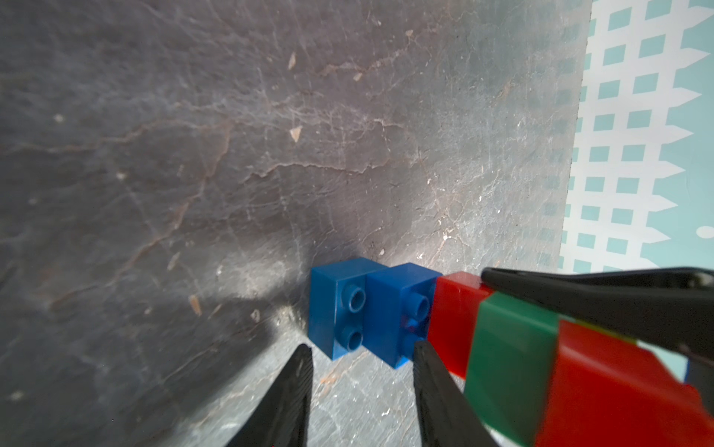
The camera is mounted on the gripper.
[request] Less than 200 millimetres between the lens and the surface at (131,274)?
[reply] yes
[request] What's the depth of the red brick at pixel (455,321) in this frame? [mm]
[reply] 95
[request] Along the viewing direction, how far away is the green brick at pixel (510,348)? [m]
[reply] 0.075
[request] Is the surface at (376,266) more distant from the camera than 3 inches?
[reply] yes
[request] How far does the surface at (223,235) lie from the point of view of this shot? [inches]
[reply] 3.3
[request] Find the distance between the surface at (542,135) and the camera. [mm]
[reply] 350
